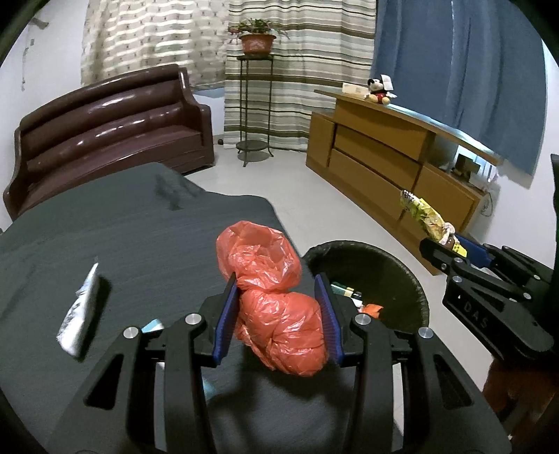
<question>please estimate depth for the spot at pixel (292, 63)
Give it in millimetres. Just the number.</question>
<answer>1496</answer>
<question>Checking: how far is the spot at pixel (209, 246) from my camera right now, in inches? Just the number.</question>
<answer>8</answer>
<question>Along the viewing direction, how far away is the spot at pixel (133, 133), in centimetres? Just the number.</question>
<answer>138</answer>
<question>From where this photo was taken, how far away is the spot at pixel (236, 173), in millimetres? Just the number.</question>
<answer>1624</answer>
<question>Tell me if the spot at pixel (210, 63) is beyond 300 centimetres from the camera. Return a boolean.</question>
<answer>false</answer>
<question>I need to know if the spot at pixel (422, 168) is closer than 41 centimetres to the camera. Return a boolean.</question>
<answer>false</answer>
